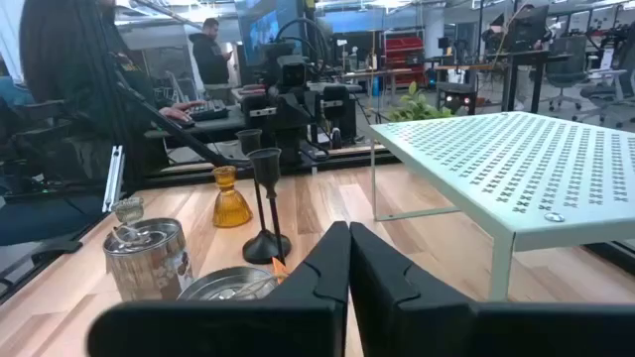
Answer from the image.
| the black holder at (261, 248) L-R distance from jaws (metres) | 0.087 left |
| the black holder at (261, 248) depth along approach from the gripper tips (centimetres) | 27.5 |
